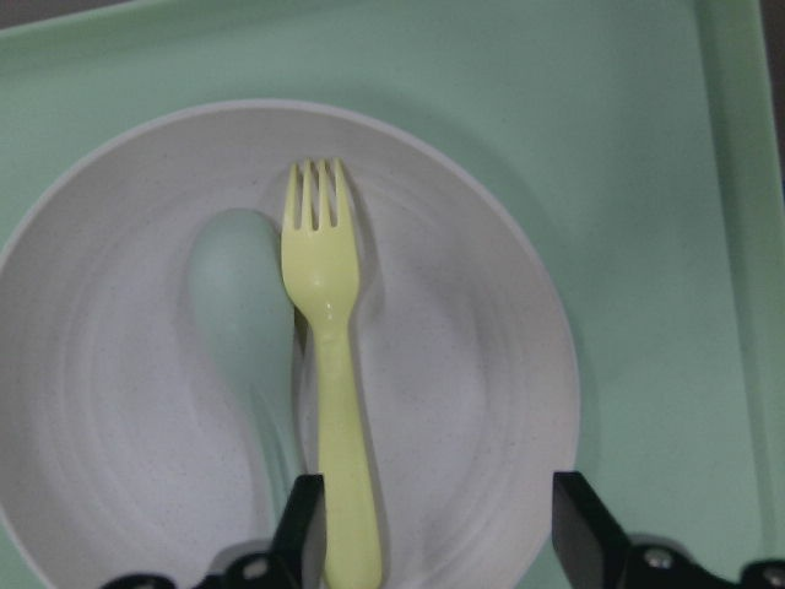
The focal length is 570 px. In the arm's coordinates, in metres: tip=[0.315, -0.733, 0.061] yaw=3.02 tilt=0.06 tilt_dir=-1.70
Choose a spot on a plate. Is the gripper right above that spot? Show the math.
Plate: at (129, 463)
Spot straight below the gripper: (428, 445)
Error right in the picture ≈ -0.111 m
Error up in the picture ≈ -0.005 m
Picture right, in the arm's axes = (cos(yaw), sin(yaw)) = (cos(3.02), sin(3.02)) = (-0.993, 0.121)
Picture up, in the arm's axes = (-sin(yaw), cos(yaw)) = (-0.121, -0.993)
Move = error right × picture right + error up × picture up = -0.111 × (-0.993, 0.121) + (-0.005) × (-0.121, -0.993) = (0.111, -0.008) m
New position = tip + move = (0.315, -0.733) + (0.111, -0.008) = (0.426, -0.741) m
Length of the move = √(0.111² + (-0.008)²) = 0.111 m
Lined up (within 0.02 m)? 0.111 ≥ 0.02, so no
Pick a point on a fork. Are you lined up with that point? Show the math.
Fork: at (320, 266)
Spot straight below the gripper: (428, 445)
Error right in the picture ≈ -0.035 m
Error up in the picture ≈ 0.067 m
Picture right, in the arm's axes = (cos(yaw), sin(yaw)) = (cos(3.02), sin(3.02)) = (-0.993, 0.121)
Picture up, in the arm's axes = (-sin(yaw), cos(yaw)) = (-0.121, -0.993)
Move = error right × picture right + error up × picture up = -0.035 × (-0.993, 0.121) + 0.067 × (-0.121, -0.993) = (0.027, -0.071) m
New position = tip + move = (0.315, -0.733) + (0.027, -0.071) = (0.342, -0.804) m
Length of the move = √(0.027² + (-0.071)²) = 0.076 m
Lined up (within 0.02 m)? 0.076 ≥ 0.02, so no
